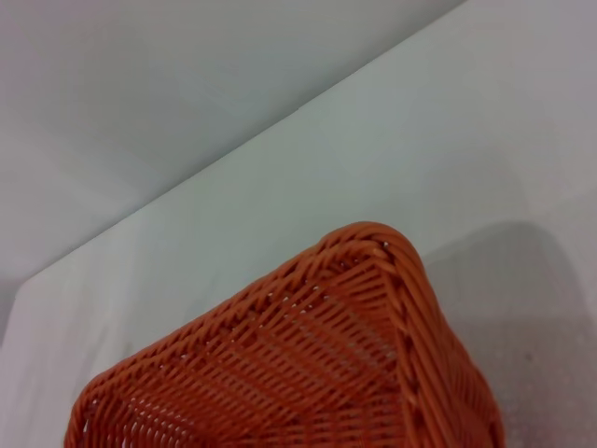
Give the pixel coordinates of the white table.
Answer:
(393, 149)

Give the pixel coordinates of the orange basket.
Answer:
[308,364]

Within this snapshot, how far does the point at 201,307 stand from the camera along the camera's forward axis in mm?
483

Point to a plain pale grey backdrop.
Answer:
[169, 84]
